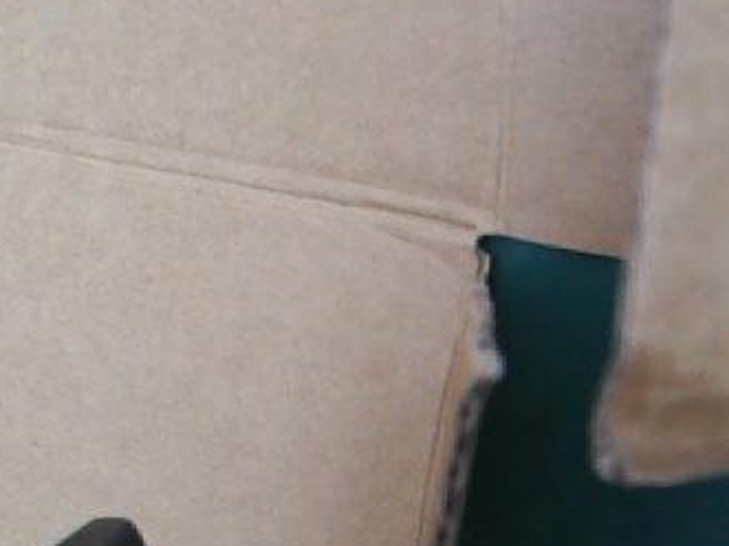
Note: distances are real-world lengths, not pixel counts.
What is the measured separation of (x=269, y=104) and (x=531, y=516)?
0.075m

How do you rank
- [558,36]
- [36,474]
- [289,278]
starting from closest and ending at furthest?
1. [558,36]
2. [289,278]
3. [36,474]

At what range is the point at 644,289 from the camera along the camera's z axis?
5.70 inches

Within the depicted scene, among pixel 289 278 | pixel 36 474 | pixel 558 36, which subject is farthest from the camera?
pixel 36 474

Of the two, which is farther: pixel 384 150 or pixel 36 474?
pixel 36 474

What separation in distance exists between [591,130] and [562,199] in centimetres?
1.0

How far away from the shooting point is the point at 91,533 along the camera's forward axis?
4.51 inches

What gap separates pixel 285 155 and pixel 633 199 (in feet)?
0.182

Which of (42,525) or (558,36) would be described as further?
(42,525)

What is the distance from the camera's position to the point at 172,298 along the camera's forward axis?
186 millimetres

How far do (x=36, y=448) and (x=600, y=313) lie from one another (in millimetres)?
111

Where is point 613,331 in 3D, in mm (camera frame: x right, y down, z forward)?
(35, 8, 152)

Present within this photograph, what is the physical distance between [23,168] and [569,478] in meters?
0.108

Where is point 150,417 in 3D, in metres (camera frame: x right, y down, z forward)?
(-0.037, 0.025, 0.193)

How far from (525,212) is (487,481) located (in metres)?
0.042

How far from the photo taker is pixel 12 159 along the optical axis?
0.197m

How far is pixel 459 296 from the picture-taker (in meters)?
0.162

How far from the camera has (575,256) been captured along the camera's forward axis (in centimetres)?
15.3

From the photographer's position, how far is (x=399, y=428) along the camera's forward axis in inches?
6.70

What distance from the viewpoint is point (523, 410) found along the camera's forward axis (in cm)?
16.0

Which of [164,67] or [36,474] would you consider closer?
[164,67]

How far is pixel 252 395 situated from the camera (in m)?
0.182

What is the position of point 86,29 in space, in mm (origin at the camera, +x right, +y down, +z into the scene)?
(-45, -40, 185)
